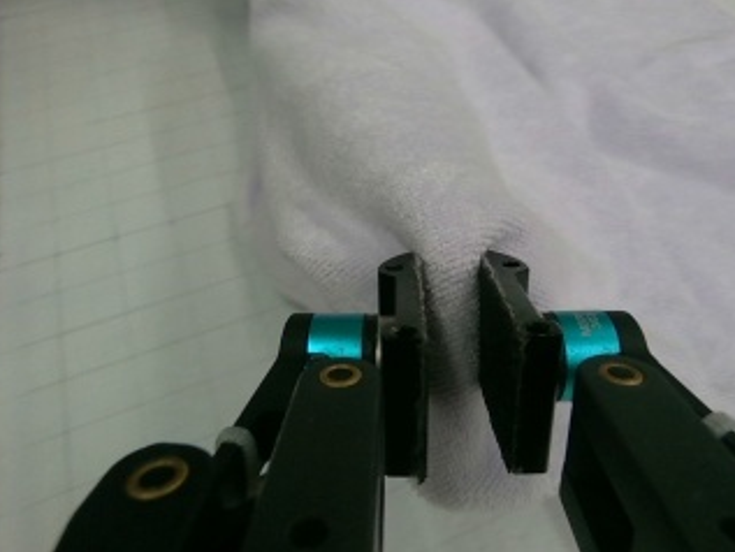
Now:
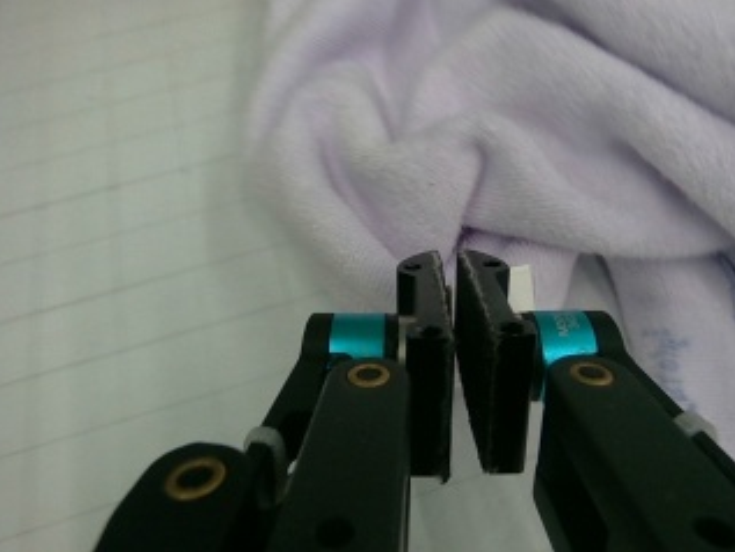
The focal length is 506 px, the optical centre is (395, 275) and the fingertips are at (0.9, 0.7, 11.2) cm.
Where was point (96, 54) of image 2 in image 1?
[91, 136]
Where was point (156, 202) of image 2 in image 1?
[151, 248]
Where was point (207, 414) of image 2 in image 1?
[205, 421]
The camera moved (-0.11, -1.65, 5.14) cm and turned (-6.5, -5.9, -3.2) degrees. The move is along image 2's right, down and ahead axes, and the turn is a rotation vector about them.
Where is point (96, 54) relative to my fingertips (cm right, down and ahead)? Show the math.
Same point in image 1: (91, 136)
Lens distortion: small
Corrected for the turn = (91, 136) rotated by (6.5, 5.9, 3.2) degrees = (157, 66)
Shift in x = 157 - 96 = 61 px
Pixels from centre = 157 - 395 = -238 px
Depth = (focal length * move right - pixels from centre * move ahead) / shift = (506 * (-0.11) - (-238) * 5.14) / 61 = (-55.66 - (-1223.32)) / 61 = 1167.66 / 61 = 19.1 cm
Right of the camera ≈ -11.5 cm
Down from the camera ≈ -8.4 cm
Offset = (right, down, depth) - fingertips = (-11.5, -8.4, 19.1) - (0.9, 0.7, 11.2) = (-12.4, -9.1, 7.9) cm
Is that point where the fingertips would close? no
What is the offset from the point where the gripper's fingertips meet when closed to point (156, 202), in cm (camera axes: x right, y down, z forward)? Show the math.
Same point in image 1: (151, 248)
Lens distortion: small
Corrected for the turn = (151, 248) rotated by (6.5, 5.9, 3.2) degrees = (213, 180)
Shift in x = 213 - 156 = 57 px
Pixels from centre = 213 - 395 = -182 px
Depth = (focal length * move right - pixels from centre * move ahead) / shift = (506 * (-0.11) - (-182) * 5.14) / 57 = (-55.66 - (-935.48)) / 57 = 879.82 / 57 = 15.4 cm
Right of the camera = (x - centre x) * depth / focal length = (156 - 395) * 15.4 / 506 = -7.3 cm
Down from the camera = (y - centre y) * depth / focal length = (202 - 275) * 15.4 / 506 = -2.2 cm
Offset = (right, down, depth) - fingertips = (-7.3, -2.2, 15.4) - (0.9, 0.7, 11.2) = (-8.2, -2.9, 4.2) cm
Is that point where the fingertips would close? no
